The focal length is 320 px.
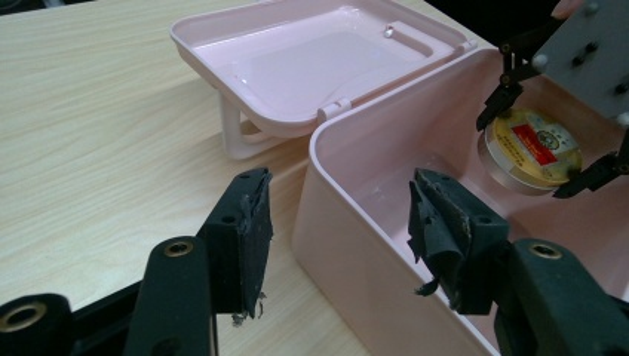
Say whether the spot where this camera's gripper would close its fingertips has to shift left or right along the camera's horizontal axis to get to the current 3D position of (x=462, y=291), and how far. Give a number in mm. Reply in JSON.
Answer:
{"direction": "right", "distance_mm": 27}

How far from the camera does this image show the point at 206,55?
261mm

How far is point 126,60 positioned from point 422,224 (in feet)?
1.300

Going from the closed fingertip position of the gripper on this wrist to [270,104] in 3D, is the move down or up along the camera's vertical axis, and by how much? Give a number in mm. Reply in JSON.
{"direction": "up", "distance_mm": 60}

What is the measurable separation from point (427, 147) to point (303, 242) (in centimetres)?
19.6

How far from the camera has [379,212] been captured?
0.992ft

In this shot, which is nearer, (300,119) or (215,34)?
(300,119)

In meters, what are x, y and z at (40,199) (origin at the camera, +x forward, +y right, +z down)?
(0.256, -0.219, 0.017)

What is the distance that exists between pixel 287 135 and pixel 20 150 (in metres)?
0.253

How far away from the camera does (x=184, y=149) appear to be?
308mm

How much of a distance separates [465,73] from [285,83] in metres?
0.149

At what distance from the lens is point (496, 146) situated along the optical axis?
238 mm

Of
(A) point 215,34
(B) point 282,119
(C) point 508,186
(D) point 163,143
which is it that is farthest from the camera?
(D) point 163,143

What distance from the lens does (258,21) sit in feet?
0.965

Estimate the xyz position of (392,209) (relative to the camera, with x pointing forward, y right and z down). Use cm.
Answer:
(30.7, 7.4, 3.0)

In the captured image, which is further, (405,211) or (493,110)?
(405,211)

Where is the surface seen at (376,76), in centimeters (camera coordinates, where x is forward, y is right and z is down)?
(24.4, 4.7, -7.7)

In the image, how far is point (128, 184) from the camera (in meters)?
0.277

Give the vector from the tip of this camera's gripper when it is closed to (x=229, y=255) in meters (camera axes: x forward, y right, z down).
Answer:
(-0.040, -0.029, 0.010)

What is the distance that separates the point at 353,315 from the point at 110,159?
0.247 meters

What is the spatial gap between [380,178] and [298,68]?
133 millimetres

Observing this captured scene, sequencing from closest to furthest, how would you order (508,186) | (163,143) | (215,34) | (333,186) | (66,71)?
1. (333,186)
2. (508,186)
3. (215,34)
4. (163,143)
5. (66,71)

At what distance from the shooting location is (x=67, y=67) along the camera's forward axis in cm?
34.3

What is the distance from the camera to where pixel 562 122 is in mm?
253

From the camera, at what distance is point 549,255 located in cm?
6.7

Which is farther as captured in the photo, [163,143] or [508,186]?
[163,143]

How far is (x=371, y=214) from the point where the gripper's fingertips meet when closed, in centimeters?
19.3
